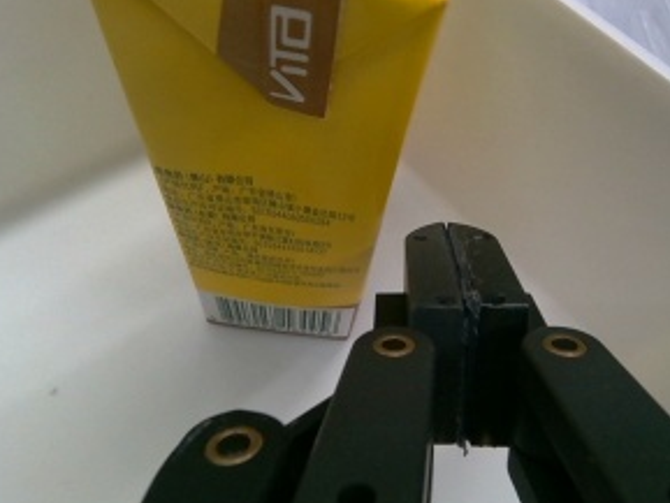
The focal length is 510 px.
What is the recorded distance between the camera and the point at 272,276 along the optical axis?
11.9 centimetres

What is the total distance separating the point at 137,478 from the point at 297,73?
0.108m

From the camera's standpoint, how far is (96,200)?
0.165 m

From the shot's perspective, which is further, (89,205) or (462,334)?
(89,205)

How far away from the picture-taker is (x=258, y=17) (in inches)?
2.52

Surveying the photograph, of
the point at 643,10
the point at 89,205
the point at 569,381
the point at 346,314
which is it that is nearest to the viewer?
the point at 569,381

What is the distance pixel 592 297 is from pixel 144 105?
12.5cm

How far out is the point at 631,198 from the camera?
0.372ft

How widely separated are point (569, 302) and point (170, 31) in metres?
0.130

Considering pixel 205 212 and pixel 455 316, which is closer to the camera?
pixel 455 316

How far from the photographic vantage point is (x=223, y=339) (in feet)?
0.477

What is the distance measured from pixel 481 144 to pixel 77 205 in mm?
123

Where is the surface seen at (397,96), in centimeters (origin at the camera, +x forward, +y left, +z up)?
(7.3, -0.9, 2.2)

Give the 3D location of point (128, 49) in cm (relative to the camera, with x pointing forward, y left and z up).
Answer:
(7.2, 2.8, 2.7)

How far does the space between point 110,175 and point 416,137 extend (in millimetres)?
98

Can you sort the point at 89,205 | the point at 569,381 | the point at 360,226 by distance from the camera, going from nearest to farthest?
1. the point at 569,381
2. the point at 360,226
3. the point at 89,205

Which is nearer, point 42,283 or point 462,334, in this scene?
point 462,334

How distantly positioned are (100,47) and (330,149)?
3.72 inches

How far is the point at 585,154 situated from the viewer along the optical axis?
0.384 feet

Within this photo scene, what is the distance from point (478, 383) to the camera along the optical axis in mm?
77

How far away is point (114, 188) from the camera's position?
0.167 meters

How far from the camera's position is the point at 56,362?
142mm

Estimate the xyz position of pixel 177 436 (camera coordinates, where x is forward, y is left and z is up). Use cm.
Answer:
(13.3, 4.0, -4.8)
